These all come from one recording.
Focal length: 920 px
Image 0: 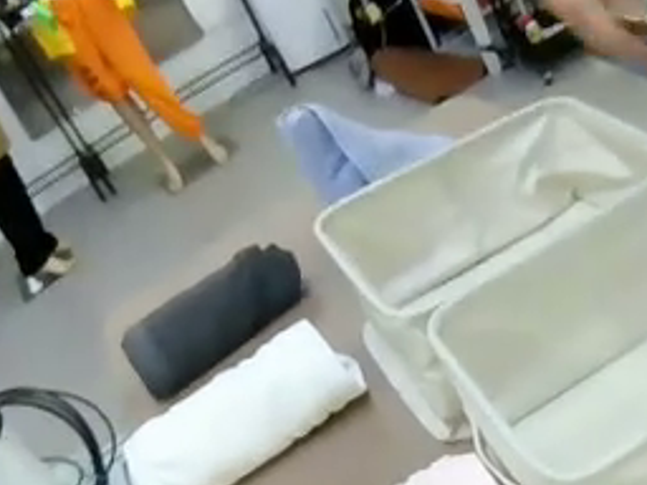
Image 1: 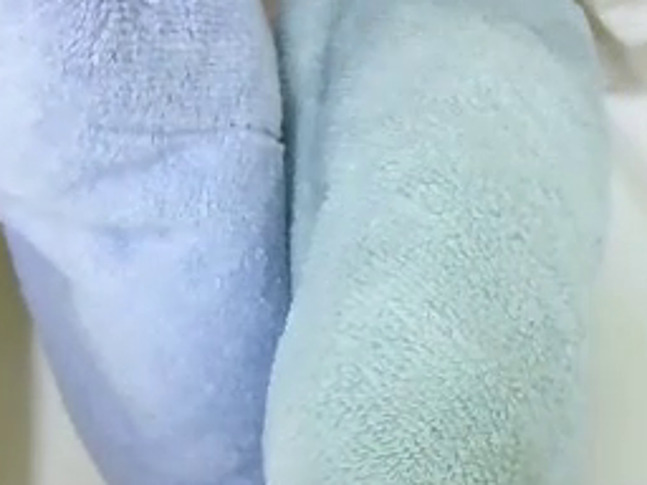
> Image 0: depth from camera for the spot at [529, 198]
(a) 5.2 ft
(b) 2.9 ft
(b) 2.9 ft
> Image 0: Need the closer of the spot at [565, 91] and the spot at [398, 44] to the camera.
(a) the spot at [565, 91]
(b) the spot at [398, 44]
(a) the spot at [565, 91]
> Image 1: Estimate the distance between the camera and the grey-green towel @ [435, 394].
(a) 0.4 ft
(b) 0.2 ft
(a) 0.4 ft
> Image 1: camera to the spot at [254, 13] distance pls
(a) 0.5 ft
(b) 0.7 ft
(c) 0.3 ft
(b) 0.7 ft
